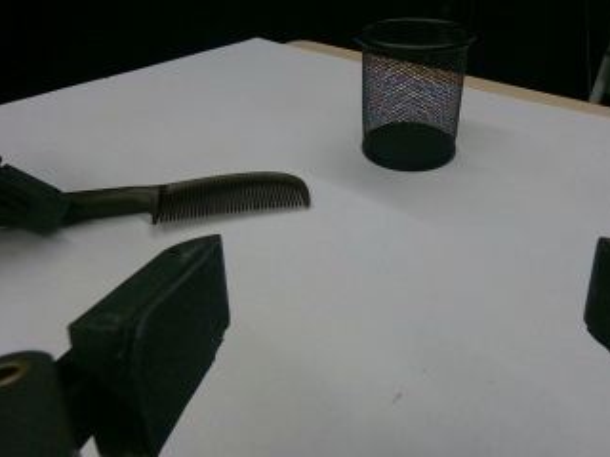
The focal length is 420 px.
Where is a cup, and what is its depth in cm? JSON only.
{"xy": [412, 48], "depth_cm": 27.6}
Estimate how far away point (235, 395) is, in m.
0.19
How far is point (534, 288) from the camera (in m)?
0.24
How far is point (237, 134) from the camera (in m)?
0.39
